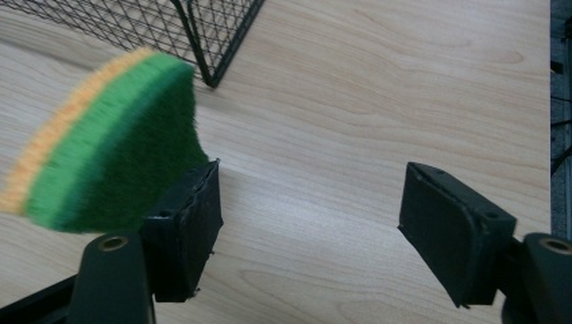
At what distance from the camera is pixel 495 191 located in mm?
194

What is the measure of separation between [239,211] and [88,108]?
0.108 meters

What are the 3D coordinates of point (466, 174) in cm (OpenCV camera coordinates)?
(12.2, 0.9, 19.7)

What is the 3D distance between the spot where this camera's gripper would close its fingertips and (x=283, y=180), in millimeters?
81

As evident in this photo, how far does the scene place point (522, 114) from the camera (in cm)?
21.5

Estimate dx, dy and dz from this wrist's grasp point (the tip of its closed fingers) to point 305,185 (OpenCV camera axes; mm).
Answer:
(4, 9, 80)

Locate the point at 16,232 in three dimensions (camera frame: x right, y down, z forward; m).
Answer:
(-0.162, 0.043, 0.176)

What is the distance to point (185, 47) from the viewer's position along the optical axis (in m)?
0.229

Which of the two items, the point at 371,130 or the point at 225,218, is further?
the point at 371,130

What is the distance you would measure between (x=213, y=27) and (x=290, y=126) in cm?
10.8

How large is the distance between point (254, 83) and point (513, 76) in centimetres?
20.2

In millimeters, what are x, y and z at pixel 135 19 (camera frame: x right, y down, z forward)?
(-122, -116, 237)

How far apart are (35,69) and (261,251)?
0.218 metres

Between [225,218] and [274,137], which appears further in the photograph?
[274,137]

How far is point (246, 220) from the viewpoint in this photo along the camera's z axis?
18.3 centimetres

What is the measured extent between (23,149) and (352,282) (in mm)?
231

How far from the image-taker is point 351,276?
0.172 meters

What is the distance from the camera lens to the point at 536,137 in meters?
0.209

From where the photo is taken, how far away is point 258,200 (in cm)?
18.8

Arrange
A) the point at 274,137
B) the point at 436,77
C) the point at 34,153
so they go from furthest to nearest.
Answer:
the point at 436,77 > the point at 274,137 > the point at 34,153

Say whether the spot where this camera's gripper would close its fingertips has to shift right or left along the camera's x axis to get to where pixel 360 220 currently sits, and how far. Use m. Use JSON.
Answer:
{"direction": "right", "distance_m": 0.038}

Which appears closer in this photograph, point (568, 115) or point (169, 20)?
point (169, 20)

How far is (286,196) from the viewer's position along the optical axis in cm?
18.9

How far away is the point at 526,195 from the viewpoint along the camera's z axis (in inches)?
7.61

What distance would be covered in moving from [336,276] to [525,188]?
0.142m

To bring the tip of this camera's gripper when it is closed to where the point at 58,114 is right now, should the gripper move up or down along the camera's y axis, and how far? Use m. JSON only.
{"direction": "up", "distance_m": 0.022}

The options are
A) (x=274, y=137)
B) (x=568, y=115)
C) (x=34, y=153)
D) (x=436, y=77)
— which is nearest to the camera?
(x=34, y=153)
